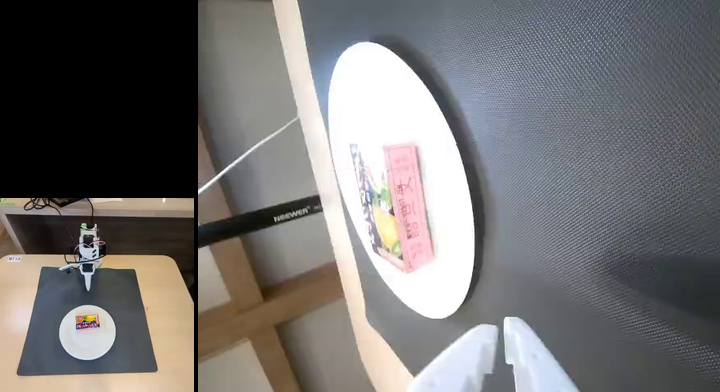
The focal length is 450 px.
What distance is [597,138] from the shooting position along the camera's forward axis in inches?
5.14

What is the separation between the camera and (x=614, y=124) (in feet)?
0.408

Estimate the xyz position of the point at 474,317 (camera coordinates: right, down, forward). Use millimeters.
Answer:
(-8, 61, 214)

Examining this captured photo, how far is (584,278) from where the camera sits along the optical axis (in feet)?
0.505

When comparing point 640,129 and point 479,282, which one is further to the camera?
point 479,282

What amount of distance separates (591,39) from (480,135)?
6.2 cm

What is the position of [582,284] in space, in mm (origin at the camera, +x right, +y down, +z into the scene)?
(33, 33, 155)

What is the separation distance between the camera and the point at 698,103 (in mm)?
102

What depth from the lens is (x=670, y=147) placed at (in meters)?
0.113

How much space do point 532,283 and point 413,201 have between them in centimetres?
7.2

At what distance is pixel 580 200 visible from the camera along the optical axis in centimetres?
14.3

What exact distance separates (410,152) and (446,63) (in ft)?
0.172

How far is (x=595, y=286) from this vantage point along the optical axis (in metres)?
0.151

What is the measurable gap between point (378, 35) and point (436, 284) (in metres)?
0.130

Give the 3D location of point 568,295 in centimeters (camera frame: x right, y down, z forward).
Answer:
(2.9, 3.8, 16.2)

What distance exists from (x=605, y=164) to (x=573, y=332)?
0.073m

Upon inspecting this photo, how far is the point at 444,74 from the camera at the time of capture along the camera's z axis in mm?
169

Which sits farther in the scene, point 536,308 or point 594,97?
point 536,308

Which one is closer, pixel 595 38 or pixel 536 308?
pixel 595 38

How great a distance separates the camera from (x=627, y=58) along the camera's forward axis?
4.46 inches
